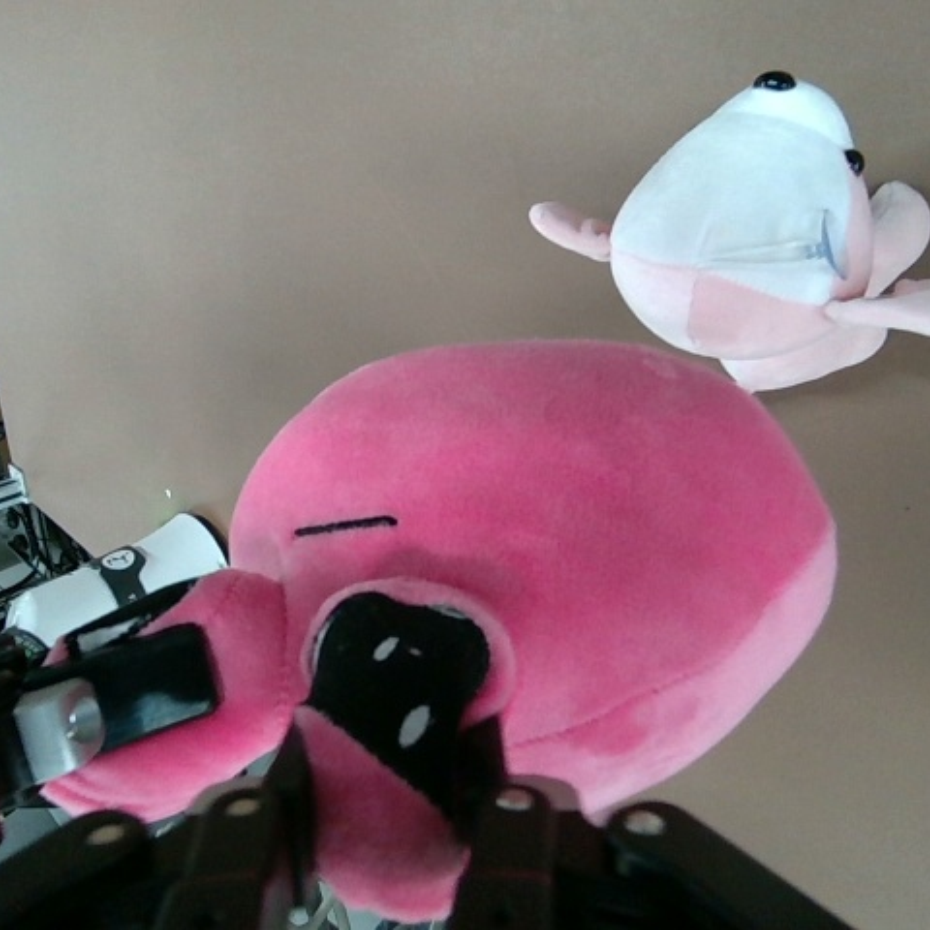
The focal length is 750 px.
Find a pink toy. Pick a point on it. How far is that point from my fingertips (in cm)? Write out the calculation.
Where the fingertips would meet: pixel (397, 741), depth ≈ 16.4 cm
Pink toy: pixel (568, 541), depth ≈ 15.8 cm
Ahead = object depth − fingertip depth = 15.8 − 16.4 = -0.6 cm
Right of the fingertips ≈ 3.6 cm
Down from the fingertips ≈ -4.4 cm
Distance = √(ahead² + right² + down²) = √((-0.6)² + 3.6² + (-4.4)²) = 5.7 cm
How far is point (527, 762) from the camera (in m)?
0.153
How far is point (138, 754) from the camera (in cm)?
17.7
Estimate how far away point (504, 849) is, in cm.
10.2
